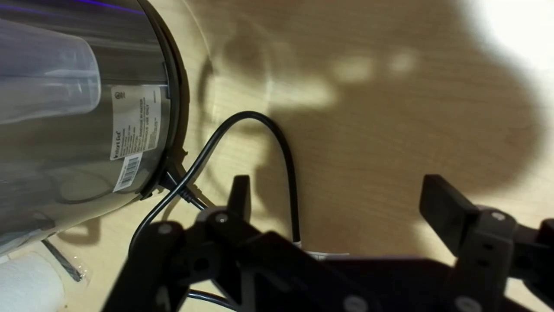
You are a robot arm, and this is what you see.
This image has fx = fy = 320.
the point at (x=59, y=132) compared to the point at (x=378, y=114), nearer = point at (x=59, y=132)
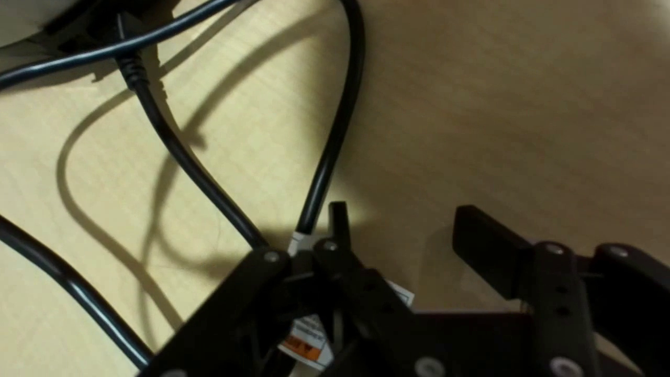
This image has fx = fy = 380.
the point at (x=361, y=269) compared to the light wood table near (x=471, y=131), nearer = point at (x=361, y=269)
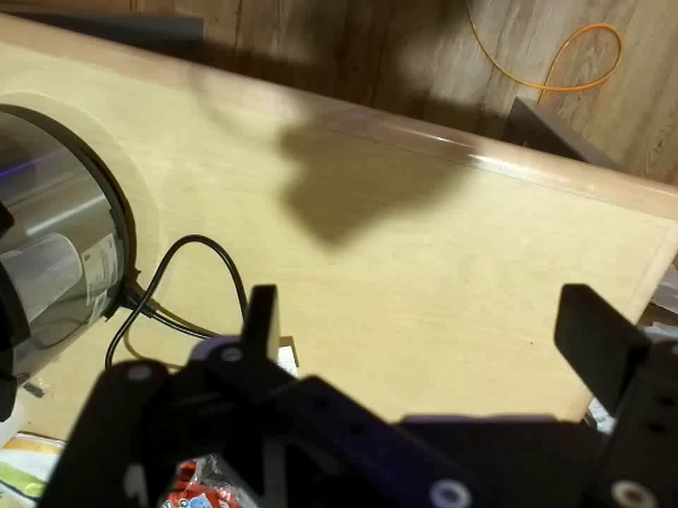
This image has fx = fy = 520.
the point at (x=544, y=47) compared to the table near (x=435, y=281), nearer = table near (x=435, y=281)
